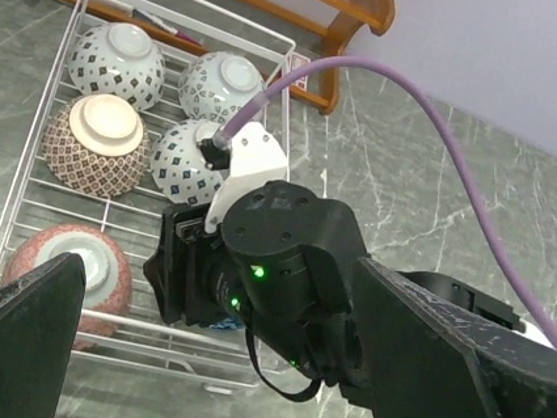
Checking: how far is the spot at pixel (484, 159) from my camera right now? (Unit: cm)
97.0 centimetres
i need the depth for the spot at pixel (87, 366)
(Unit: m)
0.473 metres
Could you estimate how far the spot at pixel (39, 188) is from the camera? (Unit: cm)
53.0 centimetres
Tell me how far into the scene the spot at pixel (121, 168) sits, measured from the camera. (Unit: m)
0.498 metres
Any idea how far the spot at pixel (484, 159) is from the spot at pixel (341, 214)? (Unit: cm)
77.7 centimetres
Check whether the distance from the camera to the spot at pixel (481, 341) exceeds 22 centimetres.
no
